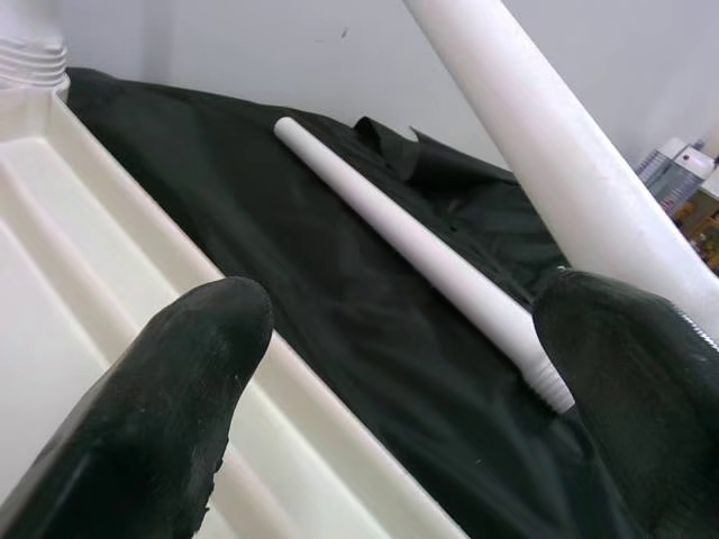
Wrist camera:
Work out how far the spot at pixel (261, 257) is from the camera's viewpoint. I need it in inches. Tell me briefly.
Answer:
The depth of the spot at pixel (261, 257) is 12.9 inches.
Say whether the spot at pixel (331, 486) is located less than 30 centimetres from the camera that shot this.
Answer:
Yep.
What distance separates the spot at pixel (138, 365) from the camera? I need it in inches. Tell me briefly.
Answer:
The camera is separated from the spot at pixel (138, 365) by 2.5 inches.
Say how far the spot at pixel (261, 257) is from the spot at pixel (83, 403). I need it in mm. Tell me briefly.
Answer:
distance from the spot at pixel (261, 257) to the spot at pixel (83, 403) is roughly 268 millimetres
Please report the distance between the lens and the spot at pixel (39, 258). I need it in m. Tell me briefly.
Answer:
The estimated depth of the spot at pixel (39, 258) from the camera is 0.218 metres.
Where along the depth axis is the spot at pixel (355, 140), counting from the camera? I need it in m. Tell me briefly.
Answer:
The spot at pixel (355, 140) lies at roughly 0.606 metres from the camera.
